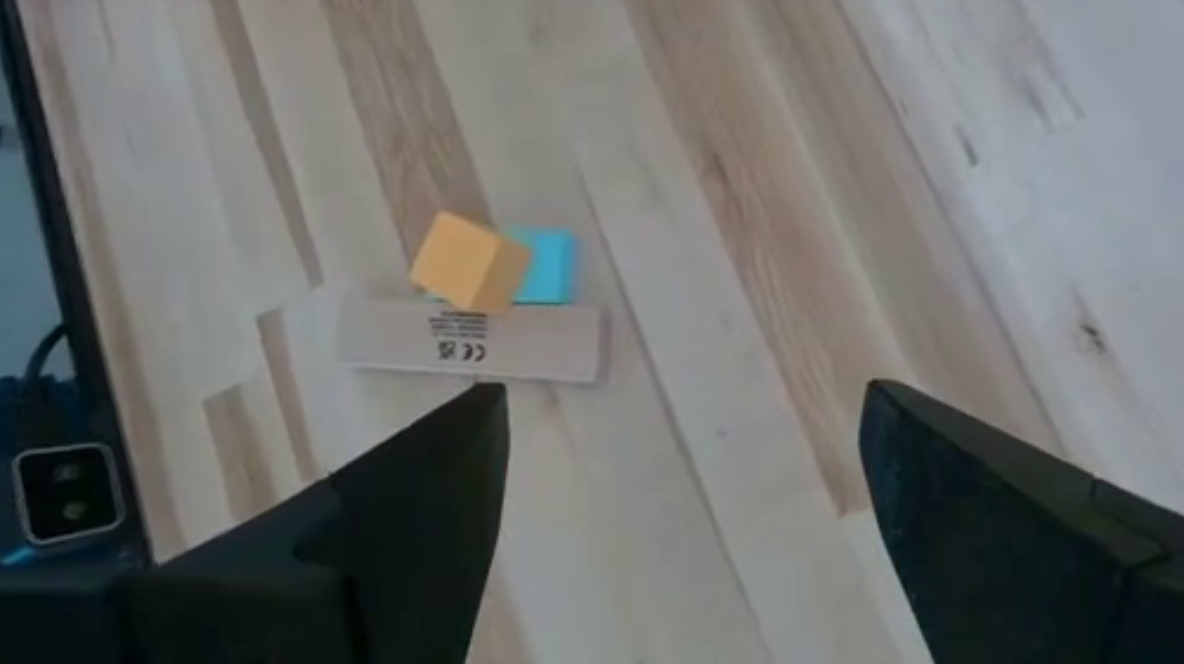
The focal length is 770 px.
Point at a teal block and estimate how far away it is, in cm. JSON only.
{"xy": [542, 263], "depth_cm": 31.1}
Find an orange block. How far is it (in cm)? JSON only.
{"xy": [462, 263], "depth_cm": 28.7}
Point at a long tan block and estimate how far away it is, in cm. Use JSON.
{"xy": [471, 339], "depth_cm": 31.8}
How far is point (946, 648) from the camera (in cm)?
8.5
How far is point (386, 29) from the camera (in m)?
0.364
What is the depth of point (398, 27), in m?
0.362
